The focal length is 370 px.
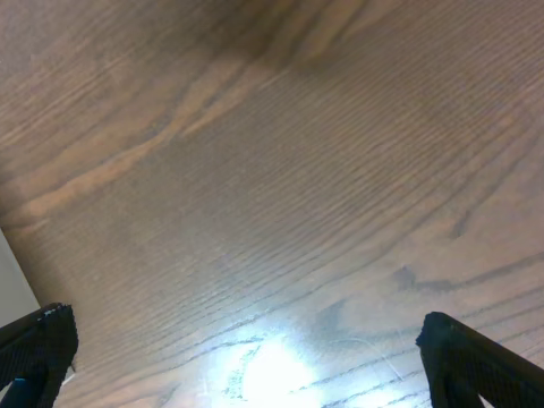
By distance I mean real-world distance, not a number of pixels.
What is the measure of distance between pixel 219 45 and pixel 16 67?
0.610 feet

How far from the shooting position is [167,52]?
0.304m

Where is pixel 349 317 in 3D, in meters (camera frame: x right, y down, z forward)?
(0.062, 0.092, 0.304)

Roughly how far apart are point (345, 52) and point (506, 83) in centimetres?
12.4

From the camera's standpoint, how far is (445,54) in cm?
29.4

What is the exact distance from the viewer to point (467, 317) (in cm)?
29.9

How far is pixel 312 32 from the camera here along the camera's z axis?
0.979ft

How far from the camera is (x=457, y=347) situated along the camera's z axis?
84 millimetres

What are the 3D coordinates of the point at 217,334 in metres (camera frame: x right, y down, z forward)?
(-0.047, 0.111, 0.309)

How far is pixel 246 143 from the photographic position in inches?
11.95

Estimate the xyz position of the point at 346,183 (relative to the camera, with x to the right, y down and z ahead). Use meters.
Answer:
(0.059, -0.017, 0.301)

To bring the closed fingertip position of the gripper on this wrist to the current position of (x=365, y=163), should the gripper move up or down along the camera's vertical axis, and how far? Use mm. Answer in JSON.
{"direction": "up", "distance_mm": 67}

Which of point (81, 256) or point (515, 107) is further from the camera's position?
point (81, 256)

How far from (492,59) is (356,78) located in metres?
0.102

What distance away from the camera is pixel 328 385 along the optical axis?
306 millimetres

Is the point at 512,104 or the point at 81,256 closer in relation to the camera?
the point at 512,104

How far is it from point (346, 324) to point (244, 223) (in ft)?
0.382

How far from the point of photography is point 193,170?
0.306 m

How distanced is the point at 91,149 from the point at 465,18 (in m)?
0.322

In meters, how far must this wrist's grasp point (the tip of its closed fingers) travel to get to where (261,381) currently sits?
0.243

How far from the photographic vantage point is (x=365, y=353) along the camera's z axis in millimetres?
304

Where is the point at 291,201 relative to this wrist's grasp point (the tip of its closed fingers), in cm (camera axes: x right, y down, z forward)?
(2.3, -3.7, 20.9)

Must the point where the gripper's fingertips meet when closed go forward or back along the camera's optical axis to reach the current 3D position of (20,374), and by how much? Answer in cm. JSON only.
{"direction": "back", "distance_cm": 2.3}
